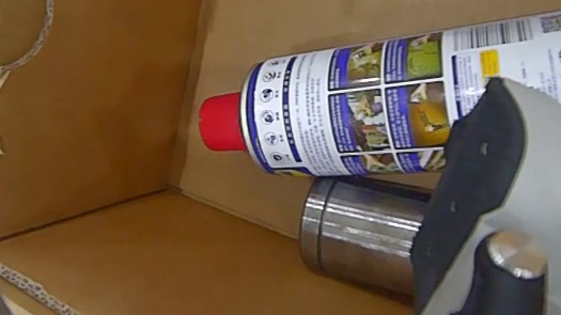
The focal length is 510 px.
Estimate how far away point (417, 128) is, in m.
0.217
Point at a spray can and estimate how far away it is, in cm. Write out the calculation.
Location: (378, 106)
Edges: (410, 36), (417, 171)
Span in pixels = √((417 - 410)² + (171 - 36)²) = 135 px
True span ≈ 6.1 cm
Distance = focal length × true span / span in pixels = 510 × 6.1 / 135 = 23.0 cm
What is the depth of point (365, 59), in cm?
23.5
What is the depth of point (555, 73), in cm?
19.0
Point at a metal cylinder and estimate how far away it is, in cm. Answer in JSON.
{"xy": [359, 227], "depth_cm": 24.6}
